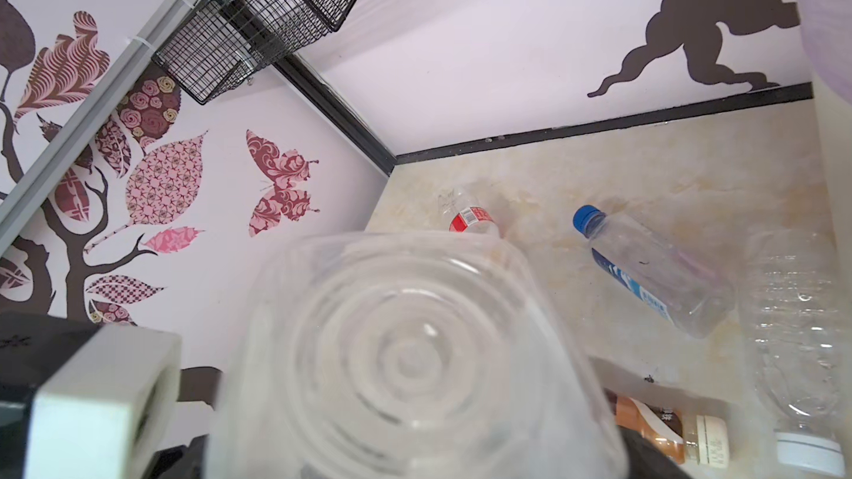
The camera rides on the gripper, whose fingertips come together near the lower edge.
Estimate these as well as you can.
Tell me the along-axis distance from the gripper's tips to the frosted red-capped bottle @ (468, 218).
Roughly 42.1 cm ahead of the tips.
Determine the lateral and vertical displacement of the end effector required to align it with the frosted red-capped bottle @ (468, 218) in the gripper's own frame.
Go 6.0 cm to the right and 13.3 cm down.
